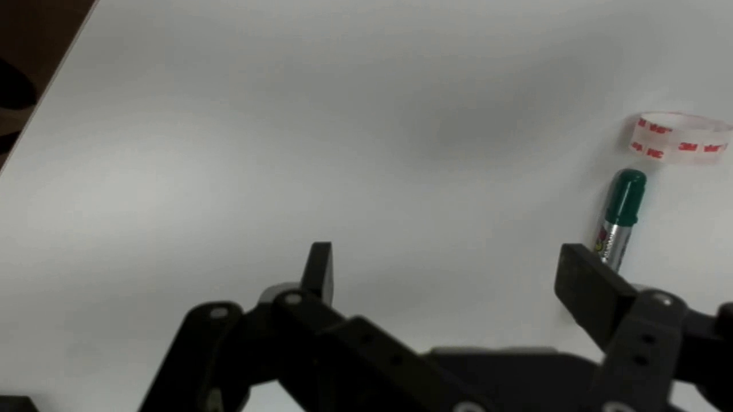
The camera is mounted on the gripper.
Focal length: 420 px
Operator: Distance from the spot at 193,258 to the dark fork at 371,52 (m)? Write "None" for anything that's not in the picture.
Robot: None
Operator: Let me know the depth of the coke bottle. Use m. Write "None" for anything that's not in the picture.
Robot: None
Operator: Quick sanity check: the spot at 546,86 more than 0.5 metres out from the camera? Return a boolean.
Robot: false
